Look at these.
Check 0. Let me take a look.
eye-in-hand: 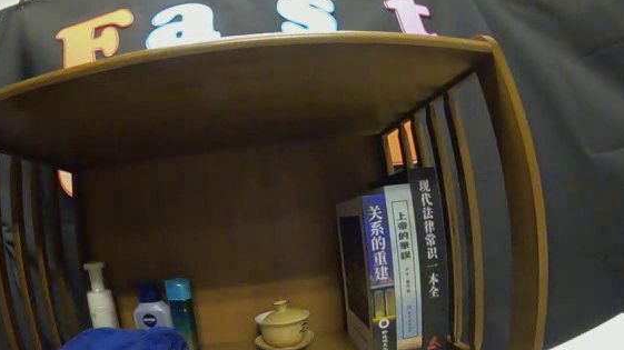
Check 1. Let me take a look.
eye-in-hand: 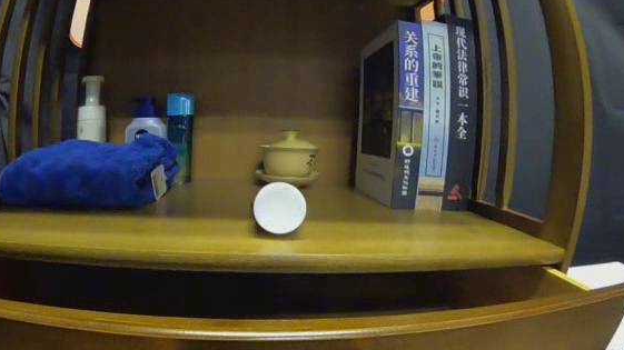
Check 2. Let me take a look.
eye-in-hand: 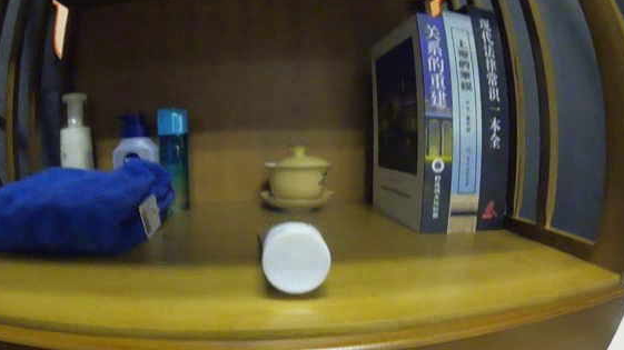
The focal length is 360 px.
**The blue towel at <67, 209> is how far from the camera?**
roughly 242 mm

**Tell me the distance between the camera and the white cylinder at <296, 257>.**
roughly 193 mm

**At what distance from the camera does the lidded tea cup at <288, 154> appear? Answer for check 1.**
roughly 486 mm

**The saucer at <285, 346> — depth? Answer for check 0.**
roughly 484 mm

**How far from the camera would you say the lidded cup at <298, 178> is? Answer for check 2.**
roughly 426 mm

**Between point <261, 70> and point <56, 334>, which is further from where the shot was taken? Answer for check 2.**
point <261, 70>

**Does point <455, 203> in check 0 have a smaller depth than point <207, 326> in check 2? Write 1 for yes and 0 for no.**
0

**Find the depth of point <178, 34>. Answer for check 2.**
roughly 490 mm

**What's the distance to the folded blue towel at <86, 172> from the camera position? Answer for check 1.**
roughly 299 mm

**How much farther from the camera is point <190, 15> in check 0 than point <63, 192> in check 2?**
802 mm

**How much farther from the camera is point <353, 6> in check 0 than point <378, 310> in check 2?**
999 mm

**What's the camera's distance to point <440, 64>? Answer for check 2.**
roughly 334 mm

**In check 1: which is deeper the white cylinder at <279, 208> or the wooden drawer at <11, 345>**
the white cylinder

